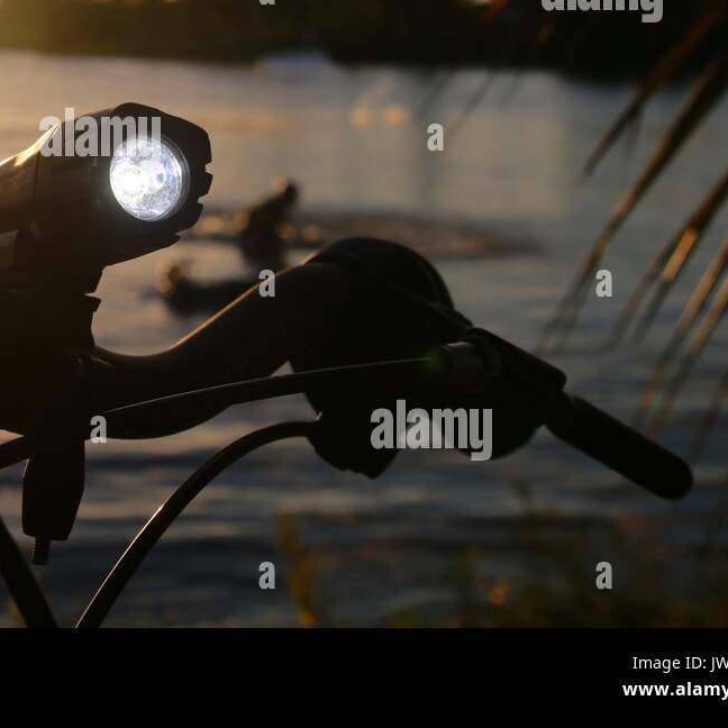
**Please compute the straight-line distance between the bicycle brake lever seen at (583, 420) and the bicycle front light seen at (90, 193). I need it in mm.**
184 millimetres

**Which lies at a shorter distance from the camera: the bicycle brake lever or the bicycle front light?**
The bicycle front light

**Depth to the brake cable seen at (21, 449), please. I need it in mm.**
545 millimetres

